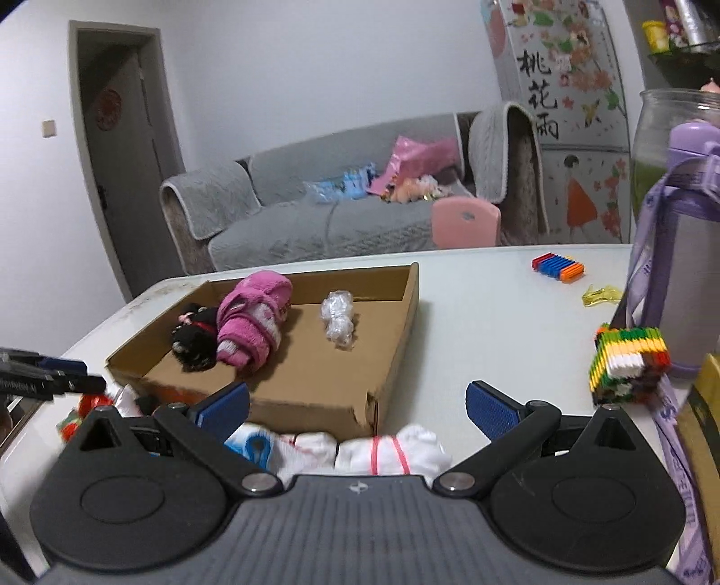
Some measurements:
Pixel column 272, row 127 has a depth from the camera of 6 feet.
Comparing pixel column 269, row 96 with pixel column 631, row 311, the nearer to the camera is pixel column 631, row 311.
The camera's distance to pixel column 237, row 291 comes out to 1 foot.
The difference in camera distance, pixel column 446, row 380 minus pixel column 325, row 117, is -4 feet.
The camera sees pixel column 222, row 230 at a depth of 5 feet.
